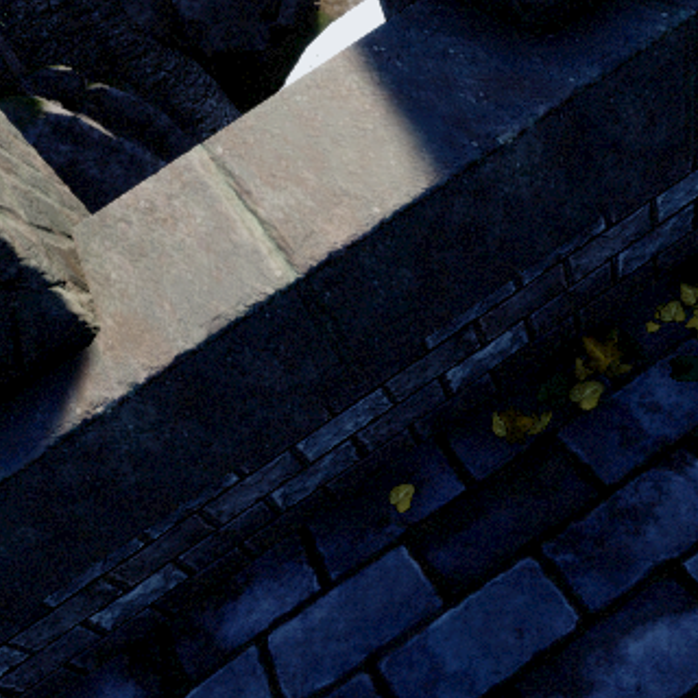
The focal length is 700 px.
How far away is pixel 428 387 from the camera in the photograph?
2509mm

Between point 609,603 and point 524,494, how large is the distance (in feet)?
1.40

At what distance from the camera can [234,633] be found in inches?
100

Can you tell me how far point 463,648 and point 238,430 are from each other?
0.97 metres

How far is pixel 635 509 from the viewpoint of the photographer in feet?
7.58

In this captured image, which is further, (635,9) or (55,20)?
(55,20)

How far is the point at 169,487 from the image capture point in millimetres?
2199

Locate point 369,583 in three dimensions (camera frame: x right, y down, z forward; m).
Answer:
(0.07, 0.80, 2.47)

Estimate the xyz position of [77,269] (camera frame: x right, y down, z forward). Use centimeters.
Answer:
(-90, -27, 225)

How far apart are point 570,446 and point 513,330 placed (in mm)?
445

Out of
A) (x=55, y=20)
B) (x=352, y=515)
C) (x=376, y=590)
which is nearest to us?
(x=376, y=590)

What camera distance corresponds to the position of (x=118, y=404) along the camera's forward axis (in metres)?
1.90

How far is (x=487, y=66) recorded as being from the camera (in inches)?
85.2

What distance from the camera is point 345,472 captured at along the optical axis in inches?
102

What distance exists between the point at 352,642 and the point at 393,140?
1631 millimetres

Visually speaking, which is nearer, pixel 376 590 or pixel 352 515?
pixel 376 590

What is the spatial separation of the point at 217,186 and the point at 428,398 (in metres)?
1.06

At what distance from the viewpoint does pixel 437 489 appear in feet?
8.48

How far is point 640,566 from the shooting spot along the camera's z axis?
2.21 metres

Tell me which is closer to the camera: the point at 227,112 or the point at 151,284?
the point at 151,284

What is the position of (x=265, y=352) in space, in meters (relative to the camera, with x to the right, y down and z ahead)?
(-0.25, 0.00, 2.02)

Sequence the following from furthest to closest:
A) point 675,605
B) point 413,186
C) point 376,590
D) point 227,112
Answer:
1. point 227,112
2. point 376,590
3. point 675,605
4. point 413,186

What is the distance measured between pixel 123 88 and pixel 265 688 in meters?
19.9
